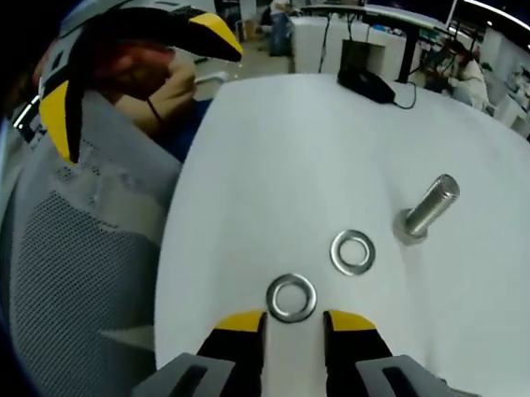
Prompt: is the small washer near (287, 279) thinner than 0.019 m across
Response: No

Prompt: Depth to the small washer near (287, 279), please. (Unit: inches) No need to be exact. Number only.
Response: 6

